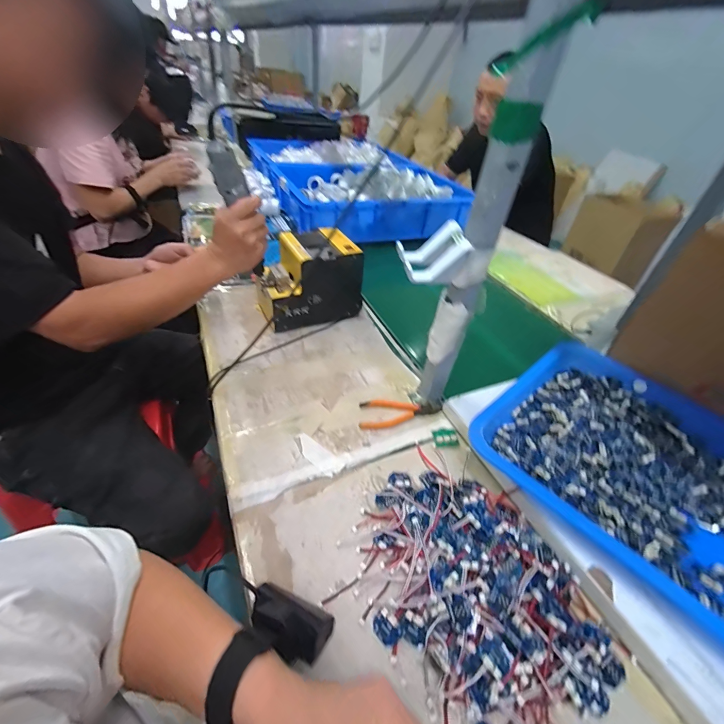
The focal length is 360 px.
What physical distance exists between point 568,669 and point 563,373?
0.401 meters

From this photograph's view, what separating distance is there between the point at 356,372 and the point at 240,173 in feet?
1.168

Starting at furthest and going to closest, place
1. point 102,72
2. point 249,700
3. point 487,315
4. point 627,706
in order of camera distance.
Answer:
1. point 487,315
2. point 102,72
3. point 627,706
4. point 249,700

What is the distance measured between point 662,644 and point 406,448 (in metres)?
0.314

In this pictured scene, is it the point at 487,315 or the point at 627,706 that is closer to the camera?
the point at 627,706

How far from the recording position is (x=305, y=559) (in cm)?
38.2

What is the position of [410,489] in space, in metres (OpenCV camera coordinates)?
(0.062, 0.162, 0.453)

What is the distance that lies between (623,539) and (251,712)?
0.387 m

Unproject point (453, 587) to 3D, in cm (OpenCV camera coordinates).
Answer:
(9.0, 22.2, 35.1)

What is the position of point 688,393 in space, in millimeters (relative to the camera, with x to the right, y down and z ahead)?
(535, 51, 583)

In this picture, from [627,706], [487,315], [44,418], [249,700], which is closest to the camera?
[249,700]

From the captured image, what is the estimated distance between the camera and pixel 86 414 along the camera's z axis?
2.238 ft

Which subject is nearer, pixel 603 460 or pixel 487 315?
pixel 603 460

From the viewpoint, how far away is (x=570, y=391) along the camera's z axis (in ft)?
1.836

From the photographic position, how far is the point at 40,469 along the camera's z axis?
24.10 inches

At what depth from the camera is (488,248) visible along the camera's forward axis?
1.354 ft

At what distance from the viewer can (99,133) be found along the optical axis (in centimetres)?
57.4

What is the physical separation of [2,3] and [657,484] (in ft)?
3.246

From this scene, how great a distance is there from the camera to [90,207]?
1.101 meters

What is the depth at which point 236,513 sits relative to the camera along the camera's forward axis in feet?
1.346

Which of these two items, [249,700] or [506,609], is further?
[506,609]

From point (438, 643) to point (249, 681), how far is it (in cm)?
18.4

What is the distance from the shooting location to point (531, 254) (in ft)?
3.706
